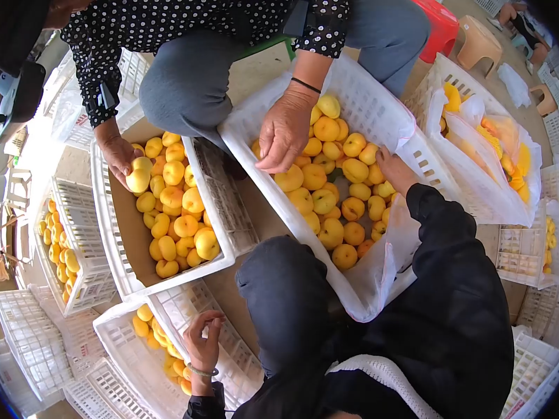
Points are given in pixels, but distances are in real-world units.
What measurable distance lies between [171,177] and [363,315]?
60.4 centimetres

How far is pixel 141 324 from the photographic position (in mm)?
517

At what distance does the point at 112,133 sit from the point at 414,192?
674mm

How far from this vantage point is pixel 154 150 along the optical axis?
1.993 feet

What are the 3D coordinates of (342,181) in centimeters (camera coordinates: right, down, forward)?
(20.0, -8.8, 65.4)

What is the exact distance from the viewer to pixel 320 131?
568 millimetres

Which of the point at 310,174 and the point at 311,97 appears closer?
the point at 311,97

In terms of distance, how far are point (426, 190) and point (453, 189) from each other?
0.080 meters

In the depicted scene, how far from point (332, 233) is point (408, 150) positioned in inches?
11.58

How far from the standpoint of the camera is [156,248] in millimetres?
566

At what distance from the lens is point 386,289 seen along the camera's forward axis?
1.079 feet

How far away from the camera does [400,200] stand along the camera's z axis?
1.601 feet

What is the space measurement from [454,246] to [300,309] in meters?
0.253

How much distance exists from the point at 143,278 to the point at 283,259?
1.461 feet

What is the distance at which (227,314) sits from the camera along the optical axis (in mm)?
700

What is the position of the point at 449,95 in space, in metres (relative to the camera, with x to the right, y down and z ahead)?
(0.505, -0.342, 0.414)

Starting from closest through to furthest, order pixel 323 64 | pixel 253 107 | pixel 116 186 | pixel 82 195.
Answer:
pixel 323 64 < pixel 253 107 < pixel 116 186 < pixel 82 195

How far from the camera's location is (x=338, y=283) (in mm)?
361

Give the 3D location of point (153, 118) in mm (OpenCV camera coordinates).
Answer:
(-181, -133, 251)

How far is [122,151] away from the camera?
1.190 feet

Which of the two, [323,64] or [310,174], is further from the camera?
[310,174]

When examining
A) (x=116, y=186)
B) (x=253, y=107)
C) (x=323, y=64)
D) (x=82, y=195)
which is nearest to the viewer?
(x=323, y=64)
